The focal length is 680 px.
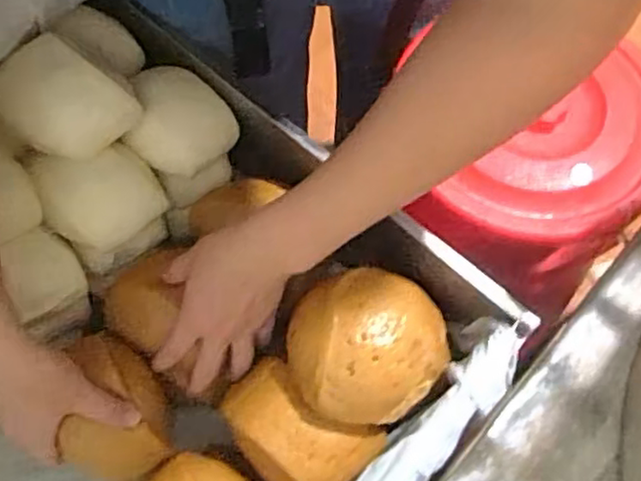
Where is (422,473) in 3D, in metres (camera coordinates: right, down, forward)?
(0.070, 0.160, 0.470)

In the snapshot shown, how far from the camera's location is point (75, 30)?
564 millimetres

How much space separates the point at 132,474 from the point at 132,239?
193mm

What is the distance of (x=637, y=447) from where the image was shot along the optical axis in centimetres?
44.6

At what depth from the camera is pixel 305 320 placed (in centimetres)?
50.2

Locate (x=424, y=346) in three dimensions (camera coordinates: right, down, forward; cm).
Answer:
(7.3, 7.5, 48.5)

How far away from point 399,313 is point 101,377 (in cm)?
22.9

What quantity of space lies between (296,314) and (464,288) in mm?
134

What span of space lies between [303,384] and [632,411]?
0.729ft

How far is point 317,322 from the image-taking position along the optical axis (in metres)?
0.49

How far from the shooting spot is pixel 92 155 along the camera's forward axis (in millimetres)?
537

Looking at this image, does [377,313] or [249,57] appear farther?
[249,57]

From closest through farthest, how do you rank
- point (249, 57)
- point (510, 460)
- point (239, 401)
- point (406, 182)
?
1. point (406, 182)
2. point (510, 460)
3. point (239, 401)
4. point (249, 57)

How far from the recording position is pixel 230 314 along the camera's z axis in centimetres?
49.4

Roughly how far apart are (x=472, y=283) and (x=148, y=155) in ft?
0.91

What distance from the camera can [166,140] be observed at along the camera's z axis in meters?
0.55

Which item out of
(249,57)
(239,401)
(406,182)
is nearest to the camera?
(406,182)

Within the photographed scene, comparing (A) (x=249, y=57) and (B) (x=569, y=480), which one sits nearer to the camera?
(B) (x=569, y=480)

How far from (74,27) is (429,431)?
43.1 cm

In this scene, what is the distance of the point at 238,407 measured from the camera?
516 mm

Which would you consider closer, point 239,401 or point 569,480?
point 569,480

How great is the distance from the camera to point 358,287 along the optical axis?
49.8 cm

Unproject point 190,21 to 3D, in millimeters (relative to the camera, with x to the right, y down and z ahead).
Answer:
(-110, -185, 568)
